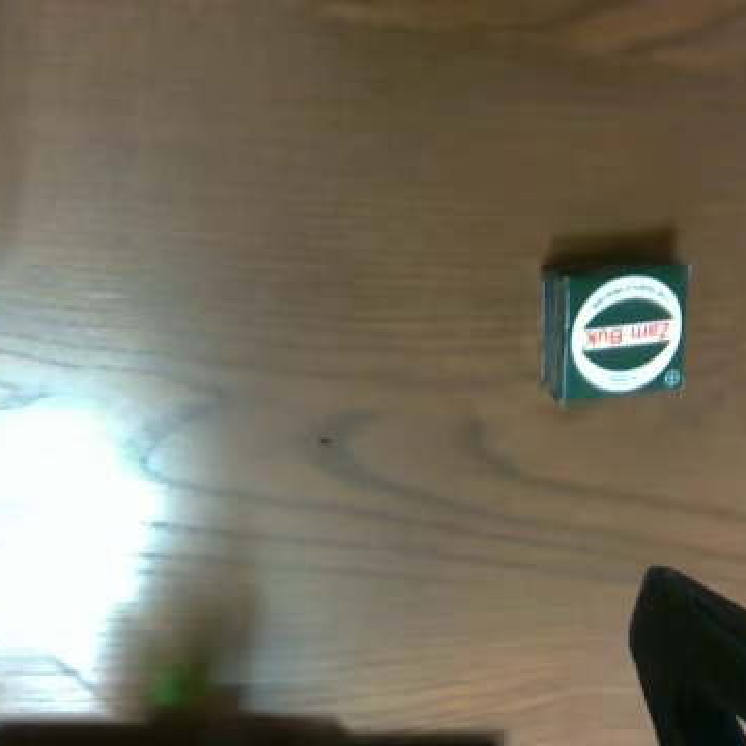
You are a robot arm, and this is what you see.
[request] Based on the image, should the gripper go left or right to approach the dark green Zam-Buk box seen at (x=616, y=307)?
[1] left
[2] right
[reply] 2
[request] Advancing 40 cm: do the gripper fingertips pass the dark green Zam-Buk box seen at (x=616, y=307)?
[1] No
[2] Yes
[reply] 2
